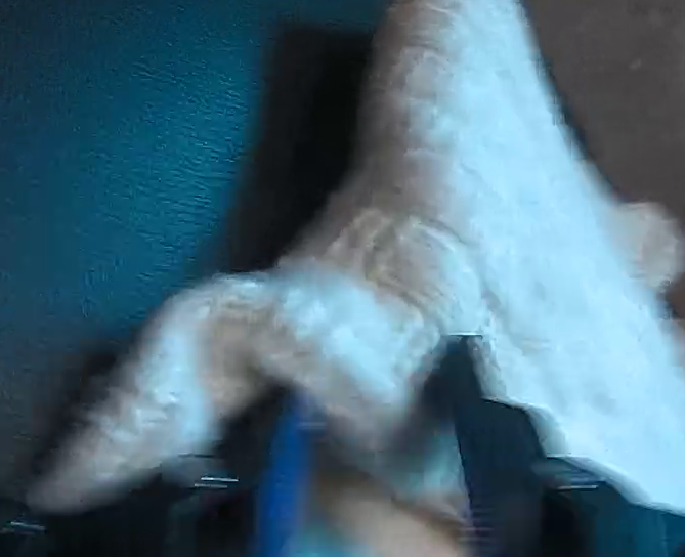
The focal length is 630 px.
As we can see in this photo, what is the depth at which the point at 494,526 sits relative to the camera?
0.266 ft

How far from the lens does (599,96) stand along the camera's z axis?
58.5cm

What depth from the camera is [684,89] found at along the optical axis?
1.783 ft

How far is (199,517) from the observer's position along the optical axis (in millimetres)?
79

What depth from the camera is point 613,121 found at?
23.49 inches

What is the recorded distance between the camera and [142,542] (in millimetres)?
72

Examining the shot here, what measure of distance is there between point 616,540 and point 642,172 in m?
0.639

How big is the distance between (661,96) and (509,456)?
0.590 meters

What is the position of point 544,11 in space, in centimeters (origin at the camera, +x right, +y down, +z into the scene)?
(19.4, -25.3, 54.5)

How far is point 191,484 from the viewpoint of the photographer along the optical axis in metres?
0.083

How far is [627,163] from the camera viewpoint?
62.1 centimetres

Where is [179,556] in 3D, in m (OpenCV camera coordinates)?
(-0.020, 0.035, 0.072)

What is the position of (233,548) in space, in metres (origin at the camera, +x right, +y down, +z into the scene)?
(-0.014, 0.036, 0.077)

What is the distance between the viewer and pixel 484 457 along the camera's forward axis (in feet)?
0.305
